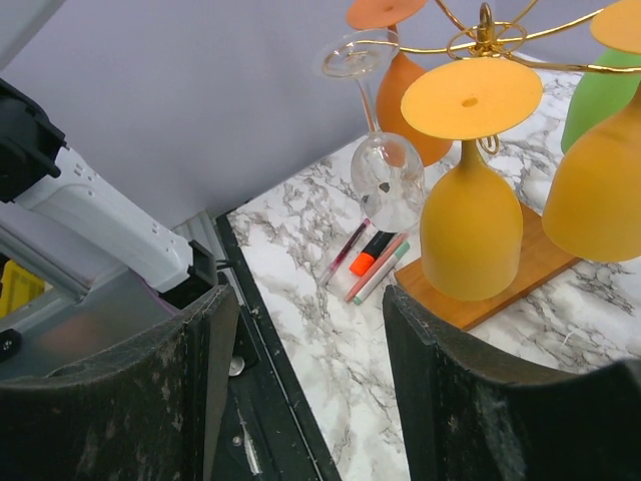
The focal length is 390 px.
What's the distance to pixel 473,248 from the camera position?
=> 27.7 cm
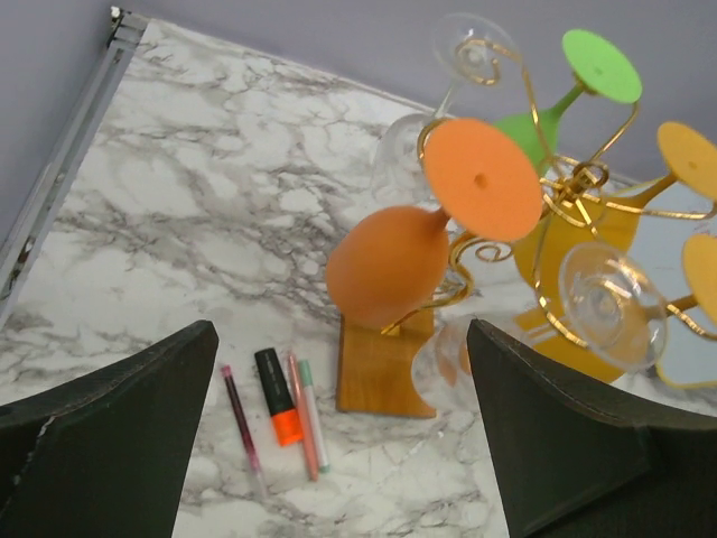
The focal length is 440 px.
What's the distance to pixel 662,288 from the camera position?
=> 69.5 cm
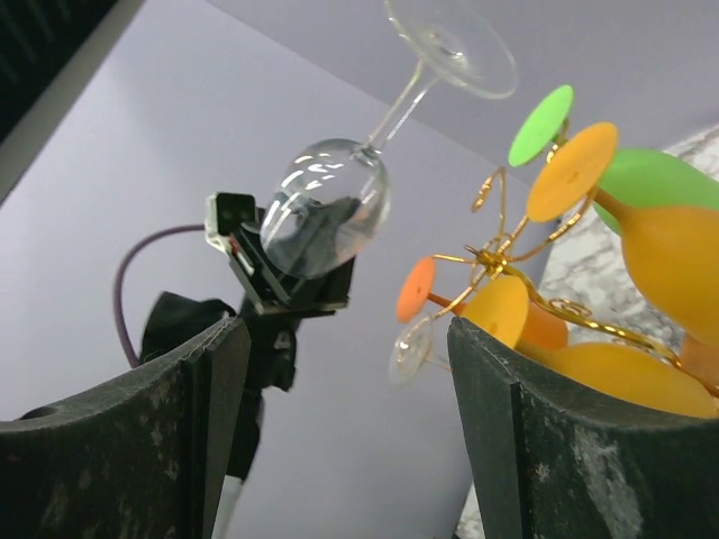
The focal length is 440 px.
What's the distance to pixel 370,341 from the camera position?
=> 82.3 cm
